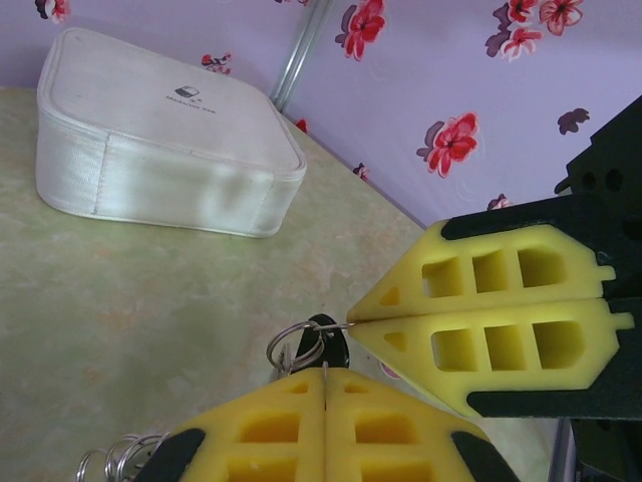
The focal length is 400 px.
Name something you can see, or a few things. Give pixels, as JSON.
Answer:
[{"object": "black-headed key", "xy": [329, 347]}]

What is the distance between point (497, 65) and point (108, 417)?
0.685 meters

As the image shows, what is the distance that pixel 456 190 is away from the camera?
702mm

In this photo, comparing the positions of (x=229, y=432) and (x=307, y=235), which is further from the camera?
(x=307, y=235)

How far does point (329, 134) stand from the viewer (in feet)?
2.711

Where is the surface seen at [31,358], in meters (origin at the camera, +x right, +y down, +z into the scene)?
(-0.187, 0.076, 0.252)

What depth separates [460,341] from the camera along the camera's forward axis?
10.1 centimetres

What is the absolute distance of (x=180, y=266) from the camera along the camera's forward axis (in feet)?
1.217

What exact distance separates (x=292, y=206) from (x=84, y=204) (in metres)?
0.263

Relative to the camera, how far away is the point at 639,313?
0.280ft

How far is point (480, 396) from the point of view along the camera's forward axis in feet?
0.305

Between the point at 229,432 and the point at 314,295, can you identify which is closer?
the point at 229,432

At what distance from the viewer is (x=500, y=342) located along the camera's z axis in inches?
3.89

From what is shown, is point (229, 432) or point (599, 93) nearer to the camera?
point (229, 432)

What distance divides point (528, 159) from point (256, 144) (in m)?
0.450

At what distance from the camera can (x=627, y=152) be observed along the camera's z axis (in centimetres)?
10.5

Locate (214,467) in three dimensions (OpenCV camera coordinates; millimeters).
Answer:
(-15, 33, 56)

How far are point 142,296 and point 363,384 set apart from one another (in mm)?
292
